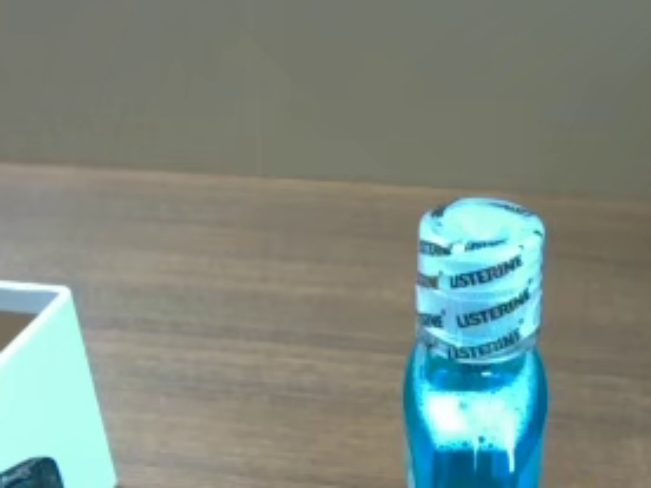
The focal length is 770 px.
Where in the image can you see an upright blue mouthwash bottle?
(472, 434)

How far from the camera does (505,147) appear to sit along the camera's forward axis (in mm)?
590

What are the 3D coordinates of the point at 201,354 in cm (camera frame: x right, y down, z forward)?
(-6.6, 6.1, 44.5)

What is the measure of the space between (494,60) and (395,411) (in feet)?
0.965

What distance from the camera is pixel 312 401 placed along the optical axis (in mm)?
402

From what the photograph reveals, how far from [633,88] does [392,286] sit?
0.786ft

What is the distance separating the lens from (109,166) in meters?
0.685

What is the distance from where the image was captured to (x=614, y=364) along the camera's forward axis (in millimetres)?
406

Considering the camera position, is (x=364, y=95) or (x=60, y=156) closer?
(x=364, y=95)

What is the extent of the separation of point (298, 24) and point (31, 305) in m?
0.340

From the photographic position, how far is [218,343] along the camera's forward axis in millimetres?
453

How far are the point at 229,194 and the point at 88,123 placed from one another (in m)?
0.138

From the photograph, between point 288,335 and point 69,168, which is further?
point 69,168

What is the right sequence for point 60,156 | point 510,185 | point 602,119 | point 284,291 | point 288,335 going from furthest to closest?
point 60,156
point 510,185
point 602,119
point 284,291
point 288,335

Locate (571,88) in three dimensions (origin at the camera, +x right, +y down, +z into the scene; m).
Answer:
(0.186, -0.118, 0.554)

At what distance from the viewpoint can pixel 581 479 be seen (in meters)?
0.337

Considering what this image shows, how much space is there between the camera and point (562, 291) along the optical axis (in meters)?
0.476

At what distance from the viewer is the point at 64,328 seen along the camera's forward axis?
30.7 centimetres
